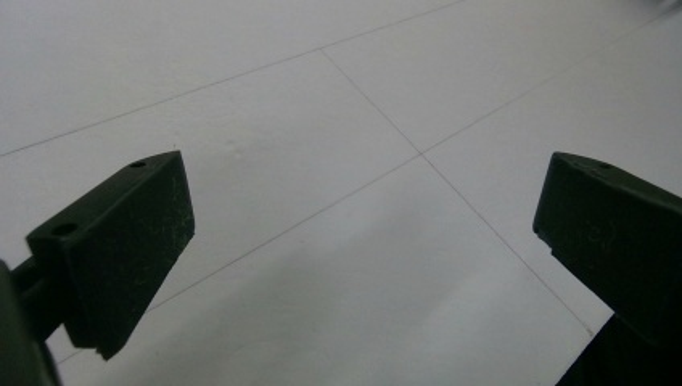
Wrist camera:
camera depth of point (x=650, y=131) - 22.0 cm
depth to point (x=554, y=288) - 15.4 cm
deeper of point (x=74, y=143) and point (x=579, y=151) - point (x=579, y=151)
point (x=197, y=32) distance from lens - 20.5 cm
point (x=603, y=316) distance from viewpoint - 15.1 cm
